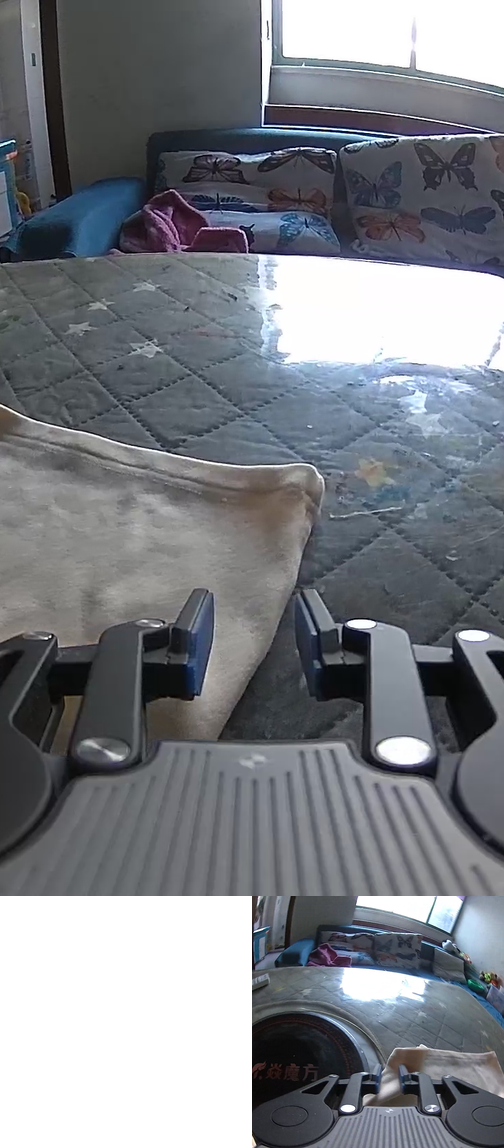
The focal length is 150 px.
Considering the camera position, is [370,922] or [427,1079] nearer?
[427,1079]

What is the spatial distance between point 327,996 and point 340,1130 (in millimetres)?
261

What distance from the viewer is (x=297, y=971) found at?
33.7cm

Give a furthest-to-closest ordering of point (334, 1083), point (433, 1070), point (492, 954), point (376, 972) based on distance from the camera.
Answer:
point (492, 954) > point (376, 972) > point (433, 1070) > point (334, 1083)

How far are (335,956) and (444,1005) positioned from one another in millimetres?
1150

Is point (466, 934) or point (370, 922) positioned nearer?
point (370, 922)

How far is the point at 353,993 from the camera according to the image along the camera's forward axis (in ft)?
0.979

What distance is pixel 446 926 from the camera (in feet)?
7.503

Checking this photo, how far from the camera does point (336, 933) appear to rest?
1324 millimetres

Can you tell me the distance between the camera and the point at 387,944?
1528mm

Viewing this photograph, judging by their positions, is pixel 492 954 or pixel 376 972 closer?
pixel 376 972

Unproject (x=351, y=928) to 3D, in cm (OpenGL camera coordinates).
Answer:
(-33.0, 108.8, -140.5)

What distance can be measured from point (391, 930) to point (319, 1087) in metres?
2.328

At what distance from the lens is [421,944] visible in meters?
1.702

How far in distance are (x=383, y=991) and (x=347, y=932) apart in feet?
4.943

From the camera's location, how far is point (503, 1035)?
1.089ft

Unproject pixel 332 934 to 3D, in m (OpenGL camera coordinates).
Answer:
(-0.516, 0.958, -1.311)

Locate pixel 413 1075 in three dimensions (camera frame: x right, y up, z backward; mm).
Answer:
(26, -41, -102)

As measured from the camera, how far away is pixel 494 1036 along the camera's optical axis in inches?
12.18

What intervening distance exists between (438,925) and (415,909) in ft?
1.939

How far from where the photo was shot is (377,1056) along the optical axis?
0.624 ft

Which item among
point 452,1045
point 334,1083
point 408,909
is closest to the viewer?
point 334,1083

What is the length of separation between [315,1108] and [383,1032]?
0.586ft
